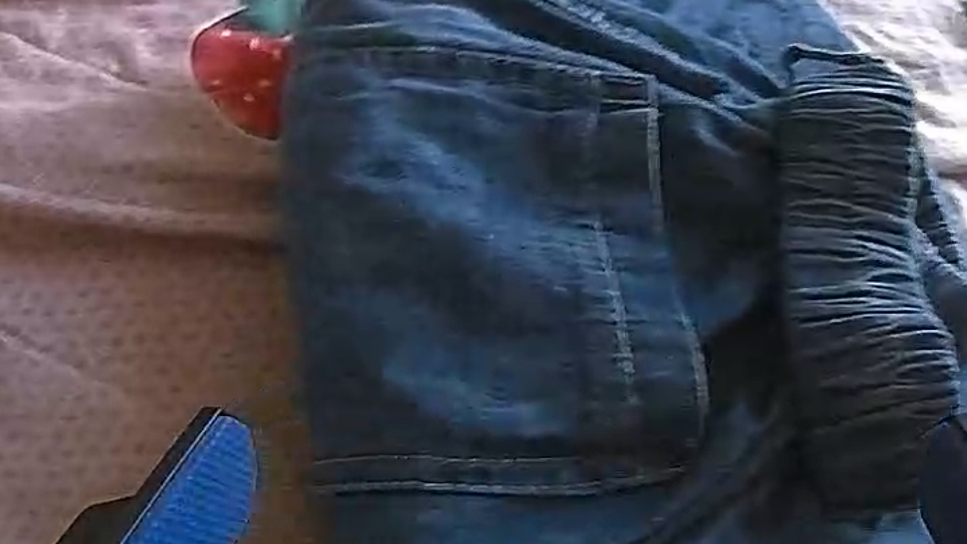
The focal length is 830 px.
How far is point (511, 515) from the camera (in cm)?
13.3
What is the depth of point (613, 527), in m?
0.134
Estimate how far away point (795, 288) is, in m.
0.164
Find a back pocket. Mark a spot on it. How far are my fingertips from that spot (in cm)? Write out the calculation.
Where the fingertips would meet: at (583, 409), depth ≈ 13.1 cm
Back pocket: at (493, 318), depth ≈ 15.3 cm
Ahead = object depth - fingertip depth = 15.3 - 13.1 = 2.2 cm
Right of the fingertips ≈ -1.7 cm
Down from the fingertips ≈ -1.2 cm
Distance = sqrt(ahead^2 + right^2 + down^2) = sqrt(2.2^2 + (-1.7)^2 + (-1.2)^2) = 3.0 cm
